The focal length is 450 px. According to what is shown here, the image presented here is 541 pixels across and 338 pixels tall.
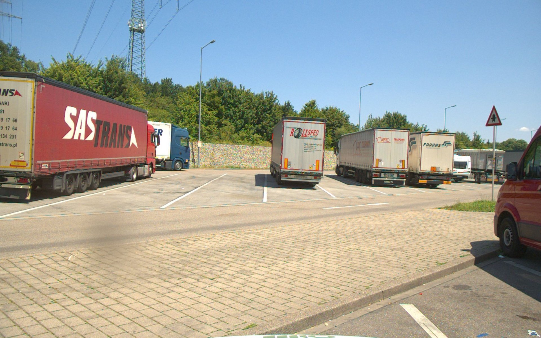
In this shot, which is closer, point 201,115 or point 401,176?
point 401,176

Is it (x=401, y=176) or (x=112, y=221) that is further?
(x=401, y=176)

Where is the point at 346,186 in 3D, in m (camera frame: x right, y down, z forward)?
(4.84, 1.30, 30.66)

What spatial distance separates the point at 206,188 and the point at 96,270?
18.1m

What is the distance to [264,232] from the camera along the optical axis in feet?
30.2

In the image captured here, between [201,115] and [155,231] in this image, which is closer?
[155,231]

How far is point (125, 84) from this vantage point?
45.5 metres

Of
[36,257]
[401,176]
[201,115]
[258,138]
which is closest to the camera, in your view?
[36,257]

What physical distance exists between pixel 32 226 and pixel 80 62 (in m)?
38.8

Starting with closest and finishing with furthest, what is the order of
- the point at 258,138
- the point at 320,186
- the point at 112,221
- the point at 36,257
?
1. the point at 36,257
2. the point at 112,221
3. the point at 320,186
4. the point at 258,138

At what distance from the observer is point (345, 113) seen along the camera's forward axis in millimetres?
73507

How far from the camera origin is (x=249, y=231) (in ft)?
29.9

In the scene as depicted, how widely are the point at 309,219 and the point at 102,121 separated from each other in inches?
483

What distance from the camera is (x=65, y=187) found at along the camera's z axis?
672 inches

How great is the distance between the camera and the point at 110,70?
44434mm

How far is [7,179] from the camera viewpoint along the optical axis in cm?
1475

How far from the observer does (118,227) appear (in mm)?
10427

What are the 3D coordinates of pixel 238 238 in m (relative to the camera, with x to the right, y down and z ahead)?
(-0.67, 1.27, 8.46)

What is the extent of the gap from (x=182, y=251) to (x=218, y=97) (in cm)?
5171

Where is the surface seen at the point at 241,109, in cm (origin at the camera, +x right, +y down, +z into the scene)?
(-421, -683, 5728)

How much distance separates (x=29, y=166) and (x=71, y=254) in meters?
9.18

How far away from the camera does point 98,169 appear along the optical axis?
799 inches

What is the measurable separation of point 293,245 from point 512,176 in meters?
3.92
